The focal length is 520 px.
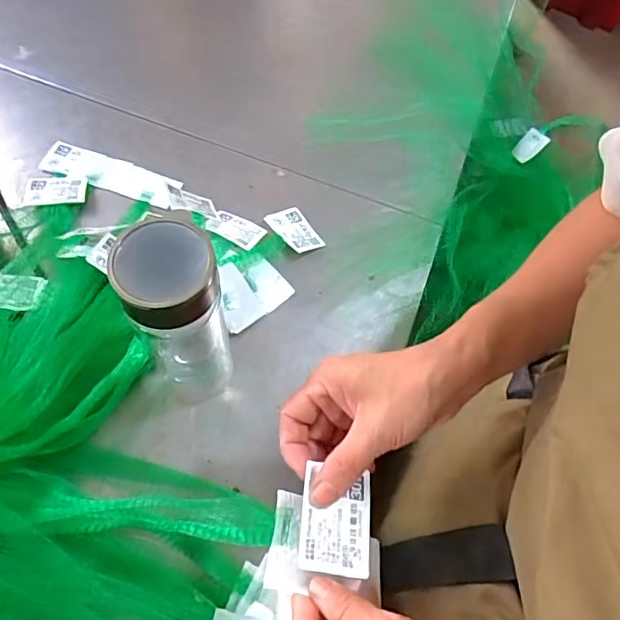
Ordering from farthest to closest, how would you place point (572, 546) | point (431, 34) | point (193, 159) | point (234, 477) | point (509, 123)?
point (431, 34) → point (509, 123) → point (193, 159) → point (234, 477) → point (572, 546)

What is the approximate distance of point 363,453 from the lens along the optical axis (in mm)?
305

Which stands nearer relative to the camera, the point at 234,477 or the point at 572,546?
the point at 572,546

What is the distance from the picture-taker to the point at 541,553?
27.0cm

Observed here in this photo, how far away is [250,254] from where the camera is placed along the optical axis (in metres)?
0.531

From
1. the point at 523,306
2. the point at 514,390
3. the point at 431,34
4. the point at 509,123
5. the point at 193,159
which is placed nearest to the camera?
the point at 523,306

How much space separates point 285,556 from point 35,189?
45.7cm

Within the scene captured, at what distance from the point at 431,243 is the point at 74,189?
388mm

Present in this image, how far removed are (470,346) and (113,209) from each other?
0.421 m

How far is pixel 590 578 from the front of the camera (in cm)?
23.8

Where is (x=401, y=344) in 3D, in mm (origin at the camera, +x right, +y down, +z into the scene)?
(91, 33, 528)

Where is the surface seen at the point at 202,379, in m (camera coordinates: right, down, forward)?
(-0.099, 0.063, 0.485)

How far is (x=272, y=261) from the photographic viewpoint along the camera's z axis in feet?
1.761

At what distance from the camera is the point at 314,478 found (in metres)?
0.322

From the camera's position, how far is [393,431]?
11.98 inches

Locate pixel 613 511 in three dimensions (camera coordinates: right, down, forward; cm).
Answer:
(12.8, 8.5, 22.8)

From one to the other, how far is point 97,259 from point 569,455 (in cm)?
39.7

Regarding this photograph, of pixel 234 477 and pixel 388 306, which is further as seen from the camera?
pixel 388 306

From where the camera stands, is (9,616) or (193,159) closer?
(9,616)

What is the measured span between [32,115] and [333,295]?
1.385 ft

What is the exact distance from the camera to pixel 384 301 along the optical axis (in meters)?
0.542

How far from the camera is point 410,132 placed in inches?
23.17

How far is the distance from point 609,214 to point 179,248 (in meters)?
0.283
